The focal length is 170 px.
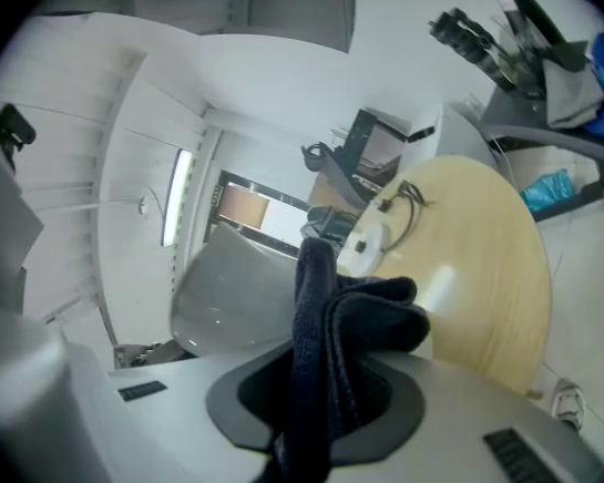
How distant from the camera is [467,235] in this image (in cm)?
13.2

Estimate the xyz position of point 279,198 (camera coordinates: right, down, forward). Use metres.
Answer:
(-0.379, -0.722, 2.791)

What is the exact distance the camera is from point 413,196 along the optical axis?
25.1 cm

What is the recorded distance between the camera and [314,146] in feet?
3.603

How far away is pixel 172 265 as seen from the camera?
2.725 m

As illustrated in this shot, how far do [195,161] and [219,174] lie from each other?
18.30 inches

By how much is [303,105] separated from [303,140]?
730 mm

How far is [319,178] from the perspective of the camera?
2305mm

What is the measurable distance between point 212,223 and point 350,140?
2.782 meters

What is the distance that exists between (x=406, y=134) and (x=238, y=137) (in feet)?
7.839

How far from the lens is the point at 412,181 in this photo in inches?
11.16

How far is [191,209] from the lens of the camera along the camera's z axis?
99.73 inches

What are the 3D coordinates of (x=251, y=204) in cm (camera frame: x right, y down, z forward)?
(-88.6, -64.5, 283.7)

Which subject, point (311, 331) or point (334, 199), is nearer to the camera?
point (311, 331)

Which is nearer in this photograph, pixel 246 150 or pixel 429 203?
pixel 429 203

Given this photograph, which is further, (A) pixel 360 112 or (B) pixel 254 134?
(B) pixel 254 134

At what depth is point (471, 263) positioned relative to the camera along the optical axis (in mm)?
116
